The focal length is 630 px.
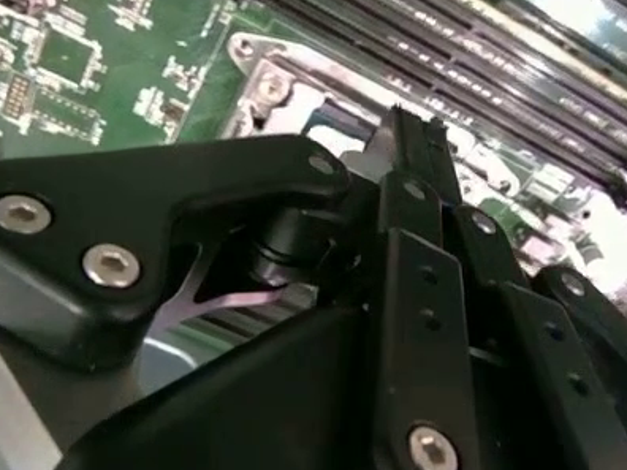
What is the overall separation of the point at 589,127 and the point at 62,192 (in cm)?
15.9

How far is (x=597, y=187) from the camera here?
0.641 feet

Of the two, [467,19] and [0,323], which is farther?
[467,19]

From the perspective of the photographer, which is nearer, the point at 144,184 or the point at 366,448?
the point at 366,448

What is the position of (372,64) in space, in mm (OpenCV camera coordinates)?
(17, -50, 179)

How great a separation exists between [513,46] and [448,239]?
8.5 cm

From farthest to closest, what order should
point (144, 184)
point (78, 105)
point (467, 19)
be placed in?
point (78, 105) > point (467, 19) > point (144, 184)

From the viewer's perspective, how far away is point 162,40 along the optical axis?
18.4 centimetres

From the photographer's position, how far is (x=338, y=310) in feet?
0.290

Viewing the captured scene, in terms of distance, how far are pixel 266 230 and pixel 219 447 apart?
4.9 centimetres

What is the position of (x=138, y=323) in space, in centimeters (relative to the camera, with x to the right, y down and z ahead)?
(-2.0, 1.0, 7.3)

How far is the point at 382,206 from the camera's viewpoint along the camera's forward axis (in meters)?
0.109

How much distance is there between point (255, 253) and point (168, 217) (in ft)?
0.089

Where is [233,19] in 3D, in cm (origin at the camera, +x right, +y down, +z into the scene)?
(-2.3, -6.2, 17.8)

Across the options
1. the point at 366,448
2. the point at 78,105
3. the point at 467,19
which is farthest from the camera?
the point at 78,105

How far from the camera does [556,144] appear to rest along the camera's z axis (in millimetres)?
189

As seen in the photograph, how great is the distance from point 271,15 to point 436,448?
0.141 m

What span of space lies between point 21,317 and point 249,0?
126mm

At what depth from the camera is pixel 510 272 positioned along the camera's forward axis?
0.111 meters

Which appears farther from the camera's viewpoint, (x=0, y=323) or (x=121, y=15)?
(x=121, y=15)

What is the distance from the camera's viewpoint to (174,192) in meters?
0.090

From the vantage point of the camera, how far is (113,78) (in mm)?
192

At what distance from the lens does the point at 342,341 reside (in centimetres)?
8.4
